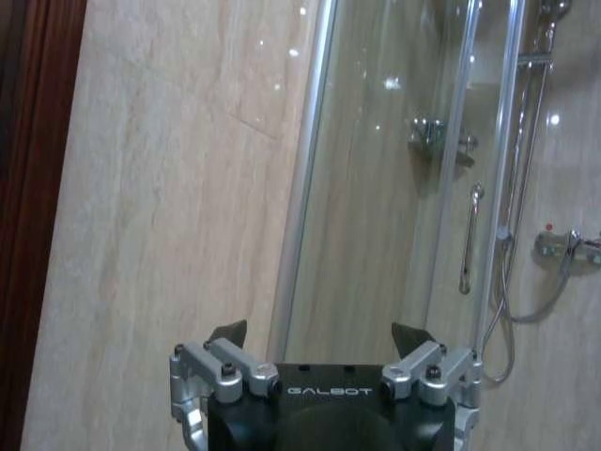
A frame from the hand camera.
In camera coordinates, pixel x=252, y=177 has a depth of 74.3 cm.
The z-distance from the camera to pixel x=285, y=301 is 82.1 cm.
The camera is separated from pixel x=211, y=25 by 63.1 cm.
